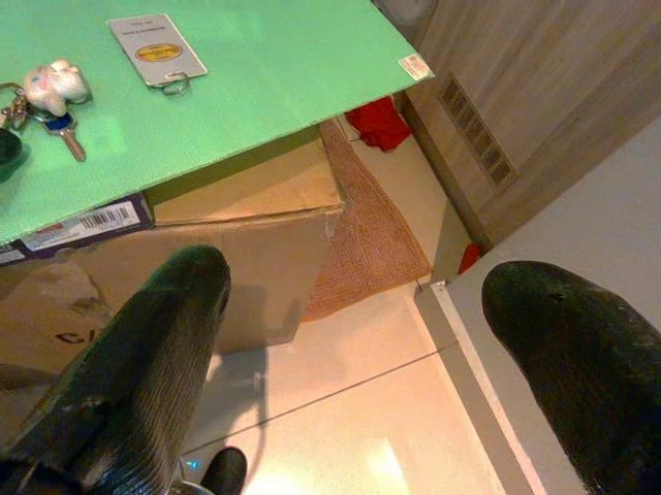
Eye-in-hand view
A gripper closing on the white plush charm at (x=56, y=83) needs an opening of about four centimetres.
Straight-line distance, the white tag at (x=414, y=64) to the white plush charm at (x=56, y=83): twenty-nine centimetres.
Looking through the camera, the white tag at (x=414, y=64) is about thirty-nine centimetres away.
